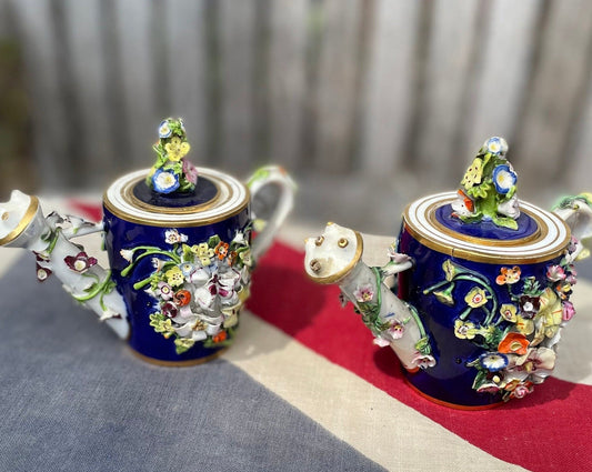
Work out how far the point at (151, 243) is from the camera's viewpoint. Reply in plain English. In this image, the depth of the point at (151, 243) is roughly 40.1 cm.
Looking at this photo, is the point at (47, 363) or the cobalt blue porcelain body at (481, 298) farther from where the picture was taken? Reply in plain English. For the point at (47, 363) versus the cobalt blue porcelain body at (481, 298), the deeper object is the point at (47, 363).
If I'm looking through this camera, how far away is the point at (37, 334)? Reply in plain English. The point at (37, 334) sits 46.1 cm from the camera.
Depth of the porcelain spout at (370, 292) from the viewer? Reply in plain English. In this image, the depth of the porcelain spout at (370, 292) is roughly 38.6 cm.
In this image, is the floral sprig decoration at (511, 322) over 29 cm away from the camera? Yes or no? yes
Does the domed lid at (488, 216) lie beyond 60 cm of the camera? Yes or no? no
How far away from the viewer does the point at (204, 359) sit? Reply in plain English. The camera depth at the point at (204, 359) is 44.5 cm.
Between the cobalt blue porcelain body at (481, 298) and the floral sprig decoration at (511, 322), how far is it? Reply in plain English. The distance of the floral sprig decoration at (511, 322) from the cobalt blue porcelain body at (481, 298) is about 1.8 cm.
